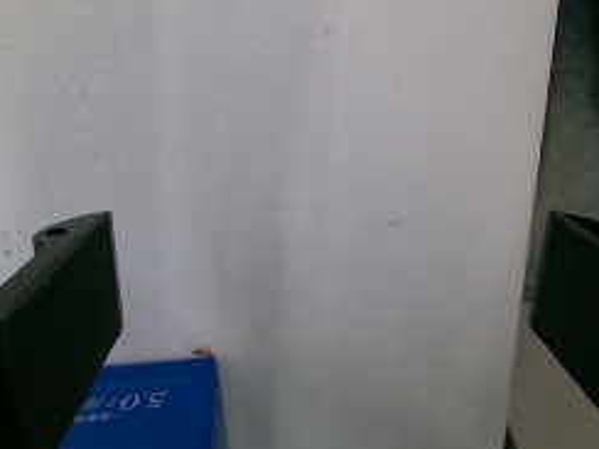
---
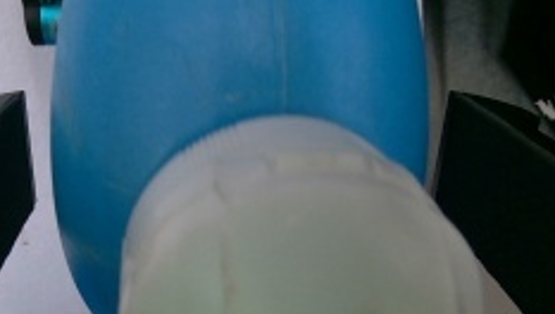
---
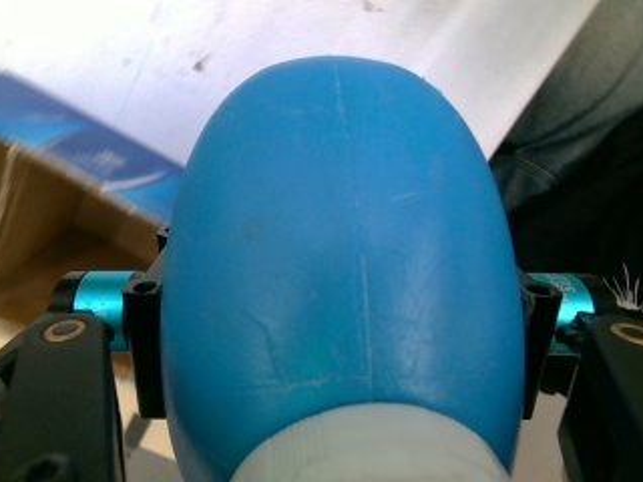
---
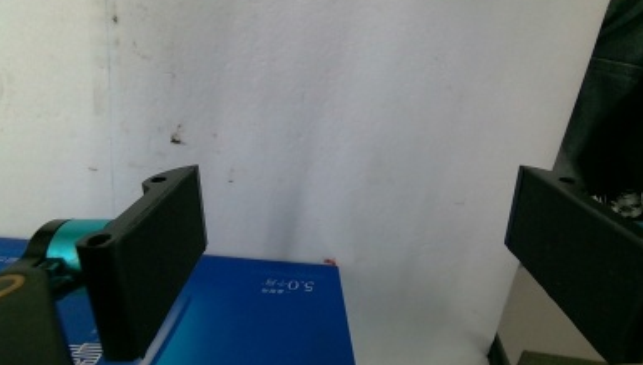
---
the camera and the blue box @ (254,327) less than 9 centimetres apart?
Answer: No.
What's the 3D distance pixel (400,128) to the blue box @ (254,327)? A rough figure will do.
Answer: 15 centimetres.
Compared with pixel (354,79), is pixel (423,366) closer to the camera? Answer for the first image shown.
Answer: No.
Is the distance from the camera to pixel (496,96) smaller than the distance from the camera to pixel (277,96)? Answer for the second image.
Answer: No.
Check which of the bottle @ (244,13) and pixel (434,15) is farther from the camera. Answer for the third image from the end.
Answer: Pixel (434,15).
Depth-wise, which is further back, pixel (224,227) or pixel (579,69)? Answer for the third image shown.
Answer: Pixel (579,69).
